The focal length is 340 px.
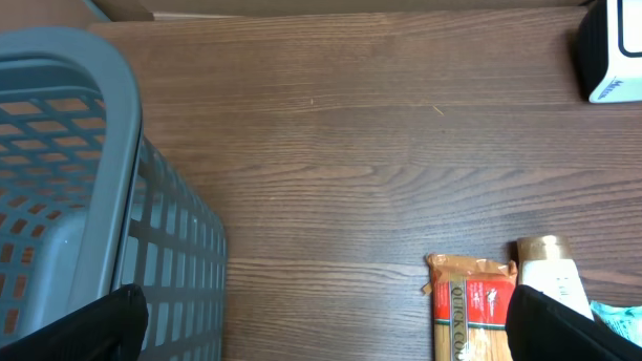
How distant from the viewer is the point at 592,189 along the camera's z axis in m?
0.406

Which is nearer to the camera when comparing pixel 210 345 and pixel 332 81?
pixel 210 345

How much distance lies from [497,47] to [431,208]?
0.851 ft

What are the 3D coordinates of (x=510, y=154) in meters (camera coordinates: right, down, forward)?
(0.240, -0.033, 0.430)

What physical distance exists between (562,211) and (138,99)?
17.74 inches

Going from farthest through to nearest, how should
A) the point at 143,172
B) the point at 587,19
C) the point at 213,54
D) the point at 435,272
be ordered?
1. the point at 213,54
2. the point at 587,19
3. the point at 435,272
4. the point at 143,172

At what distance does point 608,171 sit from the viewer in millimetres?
411

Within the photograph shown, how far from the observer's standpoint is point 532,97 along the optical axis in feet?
1.485

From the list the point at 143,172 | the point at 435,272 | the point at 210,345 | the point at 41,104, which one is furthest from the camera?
the point at 435,272

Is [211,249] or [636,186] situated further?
[636,186]

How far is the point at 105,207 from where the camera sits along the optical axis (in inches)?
5.92

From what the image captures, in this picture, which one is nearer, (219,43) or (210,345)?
(210,345)

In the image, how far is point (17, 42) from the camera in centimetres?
19.1

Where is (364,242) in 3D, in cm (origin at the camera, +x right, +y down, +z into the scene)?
(5.3, 7.6, 41.3)

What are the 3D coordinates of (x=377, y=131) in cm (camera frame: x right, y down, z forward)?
(7.5, -6.5, 45.9)

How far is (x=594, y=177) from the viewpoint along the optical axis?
410 millimetres

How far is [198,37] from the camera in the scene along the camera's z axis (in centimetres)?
54.4

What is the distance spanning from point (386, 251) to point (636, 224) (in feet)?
0.945

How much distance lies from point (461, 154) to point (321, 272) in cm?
23.1

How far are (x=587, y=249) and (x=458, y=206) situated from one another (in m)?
0.148

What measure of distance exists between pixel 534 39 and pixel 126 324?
582 millimetres

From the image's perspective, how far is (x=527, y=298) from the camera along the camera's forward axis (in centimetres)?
7.8

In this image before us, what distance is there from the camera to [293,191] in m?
0.443
